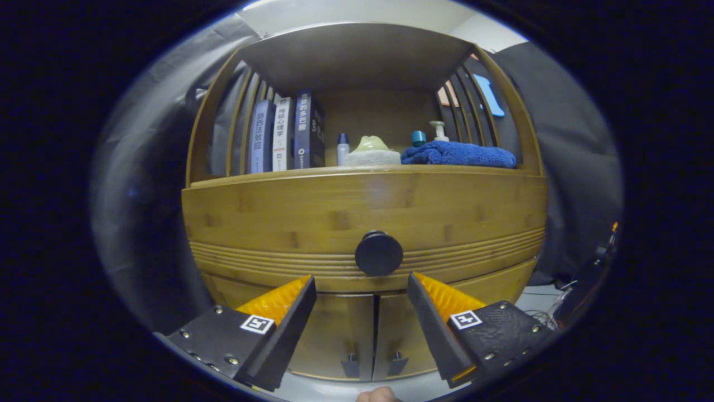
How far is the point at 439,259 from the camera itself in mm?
173

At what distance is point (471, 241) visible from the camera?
173 mm

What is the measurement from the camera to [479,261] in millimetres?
173

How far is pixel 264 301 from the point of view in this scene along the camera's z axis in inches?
3.66

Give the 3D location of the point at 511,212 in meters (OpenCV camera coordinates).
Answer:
(0.187, 0.006, 0.170)

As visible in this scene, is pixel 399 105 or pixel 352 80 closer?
pixel 352 80

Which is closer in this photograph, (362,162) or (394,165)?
(394,165)

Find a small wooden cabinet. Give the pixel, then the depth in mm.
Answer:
(234,290), 175 mm

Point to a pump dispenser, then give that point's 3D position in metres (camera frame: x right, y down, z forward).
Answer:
[439, 130], at (0.219, -0.252, 0.438)

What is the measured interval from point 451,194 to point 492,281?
0.477 ft

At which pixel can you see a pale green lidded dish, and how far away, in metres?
(370, 143), 0.216 metres

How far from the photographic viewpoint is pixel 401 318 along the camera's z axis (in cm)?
17.1

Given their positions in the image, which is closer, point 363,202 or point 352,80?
point 363,202

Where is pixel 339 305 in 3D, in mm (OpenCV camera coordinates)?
(-24, 122, 173)

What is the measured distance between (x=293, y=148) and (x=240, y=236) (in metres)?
0.280

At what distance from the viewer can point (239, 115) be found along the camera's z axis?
0.889ft

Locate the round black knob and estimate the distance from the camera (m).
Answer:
(379, 253), 0.147 m

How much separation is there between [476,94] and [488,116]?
101 mm

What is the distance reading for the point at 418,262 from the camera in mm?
173

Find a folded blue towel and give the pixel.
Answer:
[458,154]

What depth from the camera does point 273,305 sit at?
9.1 cm

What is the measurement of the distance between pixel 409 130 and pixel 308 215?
1.620ft
